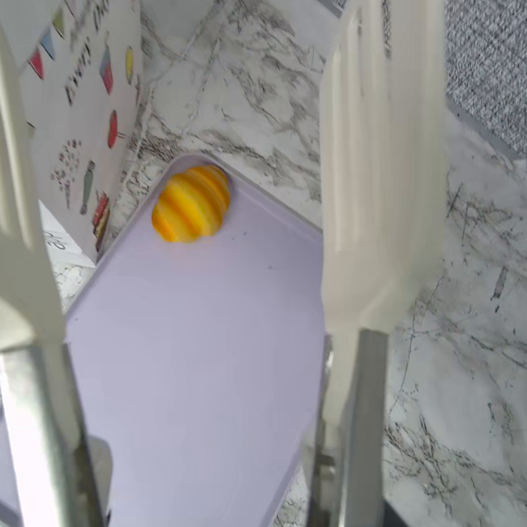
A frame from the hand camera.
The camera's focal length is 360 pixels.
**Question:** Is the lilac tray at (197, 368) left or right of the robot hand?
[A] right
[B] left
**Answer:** [B]

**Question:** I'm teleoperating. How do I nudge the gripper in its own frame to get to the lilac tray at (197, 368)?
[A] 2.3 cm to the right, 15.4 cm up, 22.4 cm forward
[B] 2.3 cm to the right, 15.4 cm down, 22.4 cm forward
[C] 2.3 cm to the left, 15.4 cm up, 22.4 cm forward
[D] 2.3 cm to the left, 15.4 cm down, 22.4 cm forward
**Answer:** [D]

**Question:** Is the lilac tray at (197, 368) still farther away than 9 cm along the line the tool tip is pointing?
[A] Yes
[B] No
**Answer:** [A]

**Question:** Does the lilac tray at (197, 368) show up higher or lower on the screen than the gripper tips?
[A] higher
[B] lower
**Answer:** [A]

